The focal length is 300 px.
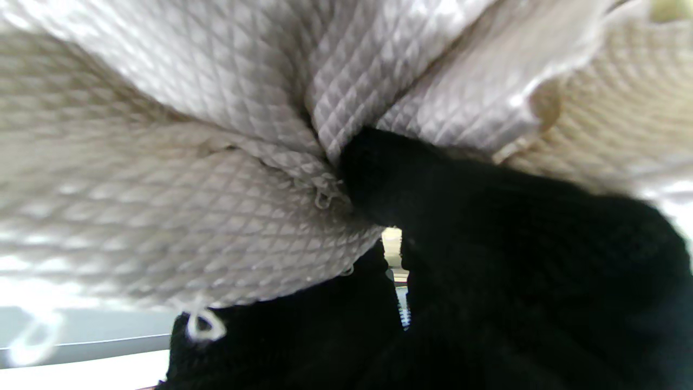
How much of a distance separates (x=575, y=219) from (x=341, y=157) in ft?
0.18

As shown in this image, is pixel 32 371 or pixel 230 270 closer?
pixel 230 270

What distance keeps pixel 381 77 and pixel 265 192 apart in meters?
0.04

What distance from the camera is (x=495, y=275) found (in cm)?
5.6

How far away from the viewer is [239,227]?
0.210 feet

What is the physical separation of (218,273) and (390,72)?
0.06 meters

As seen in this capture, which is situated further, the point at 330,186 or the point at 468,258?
the point at 330,186

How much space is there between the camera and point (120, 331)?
517mm

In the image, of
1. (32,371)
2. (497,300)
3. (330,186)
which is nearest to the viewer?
(497,300)

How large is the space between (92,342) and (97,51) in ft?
2.10

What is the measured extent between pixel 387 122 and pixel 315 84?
0.068ft

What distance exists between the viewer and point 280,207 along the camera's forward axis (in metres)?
0.07

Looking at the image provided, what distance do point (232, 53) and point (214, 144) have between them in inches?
0.80

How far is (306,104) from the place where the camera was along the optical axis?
2.93 inches

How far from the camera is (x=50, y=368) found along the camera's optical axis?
1.461 ft

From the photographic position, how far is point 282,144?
0.247ft

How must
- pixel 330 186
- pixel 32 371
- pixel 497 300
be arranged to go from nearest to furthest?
pixel 497 300
pixel 330 186
pixel 32 371

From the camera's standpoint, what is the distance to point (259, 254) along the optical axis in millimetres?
68

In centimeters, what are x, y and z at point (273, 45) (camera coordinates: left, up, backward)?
(1.6, 3.1, -6.2)

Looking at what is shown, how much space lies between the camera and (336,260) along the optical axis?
3.22 inches

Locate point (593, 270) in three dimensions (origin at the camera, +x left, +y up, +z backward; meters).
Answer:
(-0.041, -0.013, -0.049)

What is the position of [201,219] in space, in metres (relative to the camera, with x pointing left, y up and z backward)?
(0.030, -0.005, -0.060)
